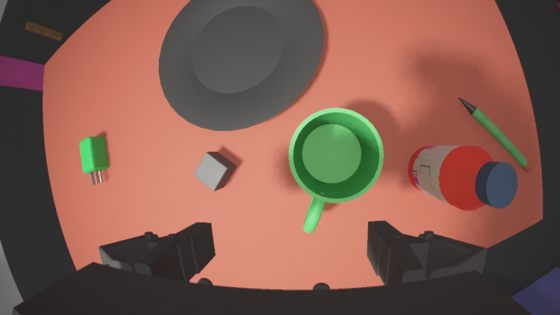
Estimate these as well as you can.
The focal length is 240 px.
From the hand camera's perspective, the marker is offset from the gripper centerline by 2.9in up.
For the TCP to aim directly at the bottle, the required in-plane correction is 4.6in to the right and 1.4in up.
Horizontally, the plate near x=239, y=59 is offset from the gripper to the left.
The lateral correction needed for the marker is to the right.
